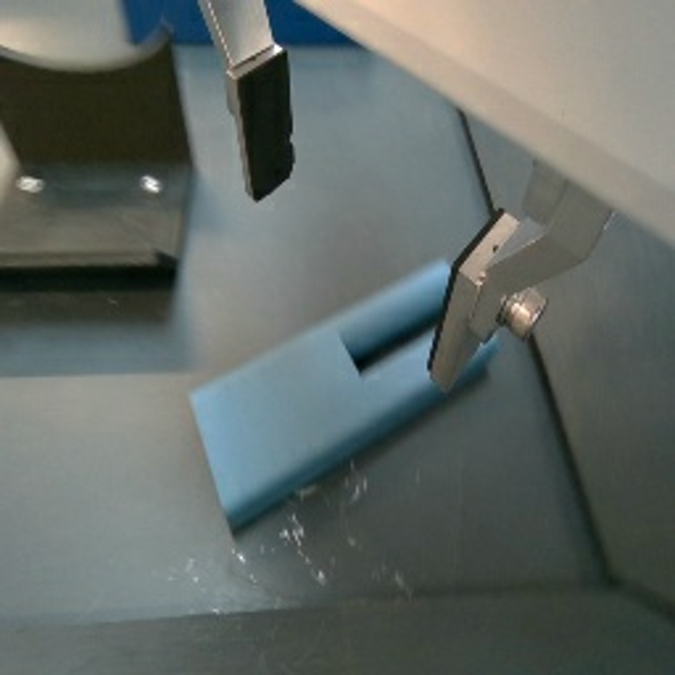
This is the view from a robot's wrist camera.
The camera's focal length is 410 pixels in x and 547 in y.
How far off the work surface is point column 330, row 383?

It's 1.9 centimetres up.

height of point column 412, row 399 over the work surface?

Its height is 1.7 centimetres.

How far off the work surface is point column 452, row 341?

Its height is 8.8 centimetres.

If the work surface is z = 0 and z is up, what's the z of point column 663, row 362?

Its height is 4.4 centimetres.

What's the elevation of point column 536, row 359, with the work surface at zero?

Its height is 0.0 centimetres.

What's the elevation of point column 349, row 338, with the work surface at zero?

It's 1.7 centimetres up.

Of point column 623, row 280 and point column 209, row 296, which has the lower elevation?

Point column 209, row 296 is lower.

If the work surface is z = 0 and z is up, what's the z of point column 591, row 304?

Its height is 3.1 centimetres.

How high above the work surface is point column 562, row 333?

Its height is 1.8 centimetres.

